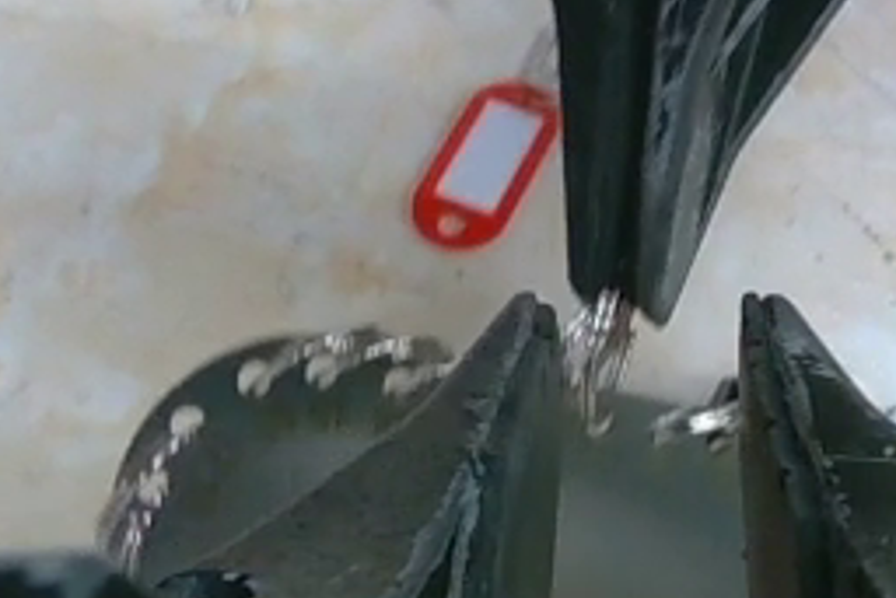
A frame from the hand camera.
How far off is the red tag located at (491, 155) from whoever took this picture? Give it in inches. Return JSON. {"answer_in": 12}
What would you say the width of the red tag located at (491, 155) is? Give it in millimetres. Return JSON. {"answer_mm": 22}
